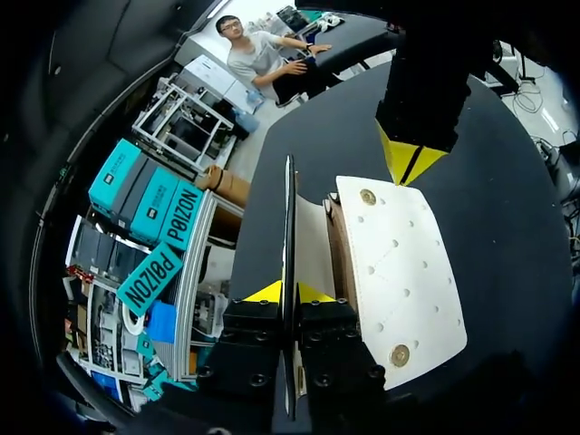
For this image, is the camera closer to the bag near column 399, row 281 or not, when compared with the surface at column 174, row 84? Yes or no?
Yes
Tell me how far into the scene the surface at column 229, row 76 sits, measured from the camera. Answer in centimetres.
Its depth is about 354.7 centimetres.
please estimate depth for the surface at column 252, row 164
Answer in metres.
Estimated at 2.597 metres.
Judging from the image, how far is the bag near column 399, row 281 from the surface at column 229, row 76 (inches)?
It comes to 198.4 inches.
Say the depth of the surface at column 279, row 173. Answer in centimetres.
It's 49.7 centimetres away.
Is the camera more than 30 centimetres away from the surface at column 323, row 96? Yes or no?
Yes
